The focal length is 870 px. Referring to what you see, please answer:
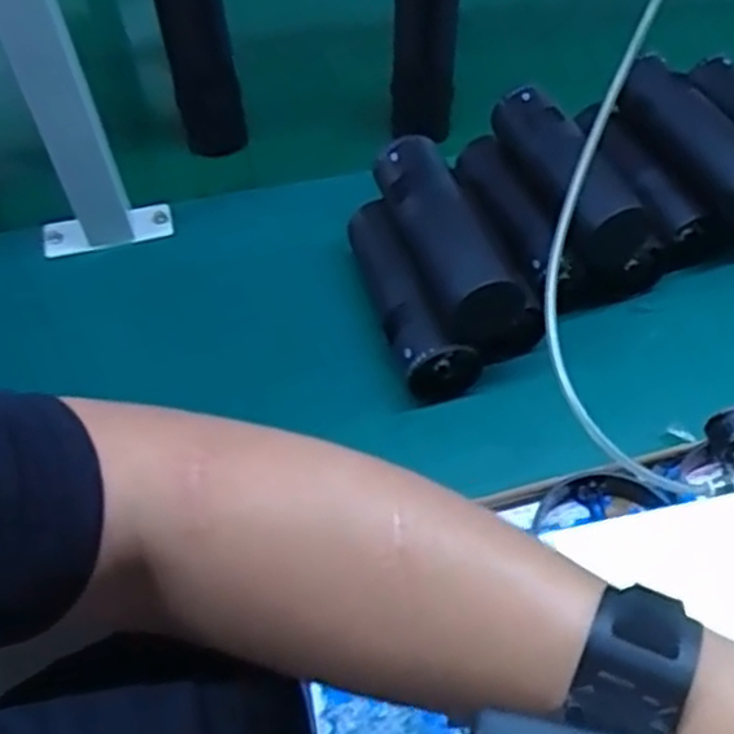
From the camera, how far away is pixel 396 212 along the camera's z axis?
2.046 feet

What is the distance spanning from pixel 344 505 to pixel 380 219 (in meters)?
0.386

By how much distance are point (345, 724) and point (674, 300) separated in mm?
404

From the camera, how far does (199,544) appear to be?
30.0 centimetres

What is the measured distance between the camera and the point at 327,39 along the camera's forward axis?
85.6cm

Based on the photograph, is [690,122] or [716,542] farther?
[690,122]

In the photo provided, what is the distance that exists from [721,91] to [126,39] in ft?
2.403

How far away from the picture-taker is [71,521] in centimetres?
30.0

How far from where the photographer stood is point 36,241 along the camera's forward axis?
744mm

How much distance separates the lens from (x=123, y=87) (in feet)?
2.778

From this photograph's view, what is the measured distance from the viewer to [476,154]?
699 mm

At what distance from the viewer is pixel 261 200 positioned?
2.442ft

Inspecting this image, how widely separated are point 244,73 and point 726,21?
58.5 centimetres

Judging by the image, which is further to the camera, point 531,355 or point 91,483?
point 531,355

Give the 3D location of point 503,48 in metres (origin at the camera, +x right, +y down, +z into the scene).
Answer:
(0.138, -0.321, 0.872)

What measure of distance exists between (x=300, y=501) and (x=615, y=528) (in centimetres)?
17.1

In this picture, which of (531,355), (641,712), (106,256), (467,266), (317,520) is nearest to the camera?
(641,712)

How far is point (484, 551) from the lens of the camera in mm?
299

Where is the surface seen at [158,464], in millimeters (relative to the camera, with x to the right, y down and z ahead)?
(-71, 34, 312)

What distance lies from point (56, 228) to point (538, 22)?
505 mm

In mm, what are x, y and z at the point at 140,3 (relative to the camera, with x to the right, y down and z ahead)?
(-261, -425, 1056)

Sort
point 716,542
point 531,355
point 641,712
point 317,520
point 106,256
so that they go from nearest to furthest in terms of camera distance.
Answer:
point 641,712
point 317,520
point 716,542
point 531,355
point 106,256

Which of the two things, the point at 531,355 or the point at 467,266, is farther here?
the point at 531,355
